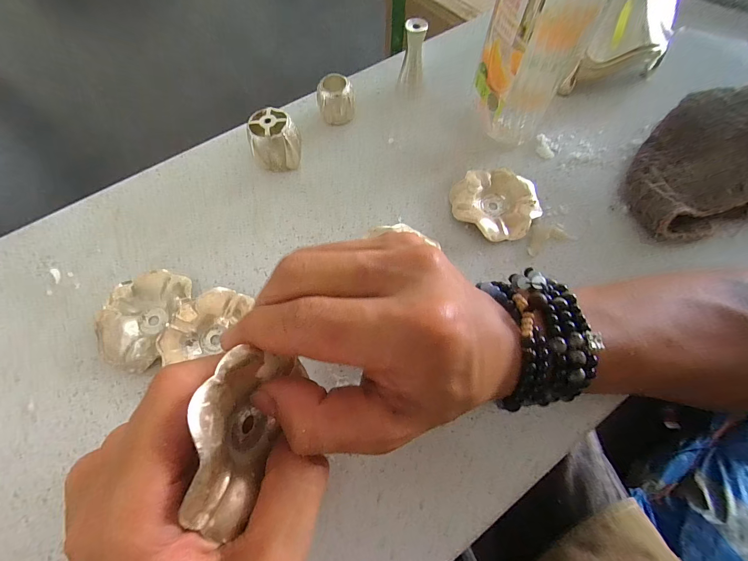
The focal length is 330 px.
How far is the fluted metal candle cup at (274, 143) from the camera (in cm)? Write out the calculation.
Edges: (274, 107), (274, 172)
True size ≈ 5.3 cm
Size in the image = 172 − 107 = 65 px
Distance from the camera = focal length × true size ÷ size in the image = 330 × 5.3 ÷ 65 = 26.9 cm
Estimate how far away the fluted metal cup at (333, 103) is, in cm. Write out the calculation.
Edges: (335, 73), (335, 126)
True size ≈ 4.7 cm
Size in the image = 126 − 73 = 53 px
Distance from the camera = focal length × true size ÷ size in the image = 330 × 4.7 ÷ 53 = 29.3 cm
